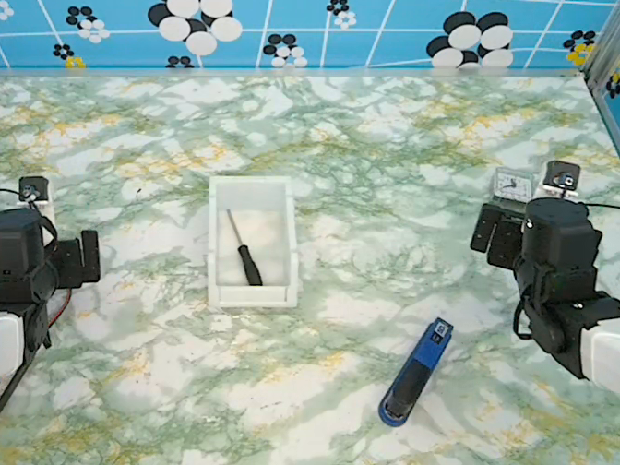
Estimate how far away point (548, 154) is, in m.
1.104
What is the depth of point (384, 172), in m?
1.090
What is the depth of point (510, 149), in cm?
111.6
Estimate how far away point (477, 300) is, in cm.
95.6
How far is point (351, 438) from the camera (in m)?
0.831
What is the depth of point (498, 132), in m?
1.143
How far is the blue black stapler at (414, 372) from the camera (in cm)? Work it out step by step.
Endpoints: (384, 425), (444, 319)
Real span ≈ 15.4 cm
Apparent span = sqrt((444 - 384)^2 + (425 - 319)^2) = 122 px
Focal length ≈ 680 px
Distance from the camera = focal length * real span / apparent span = 680 * 15.4 / 122 = 85.8 cm
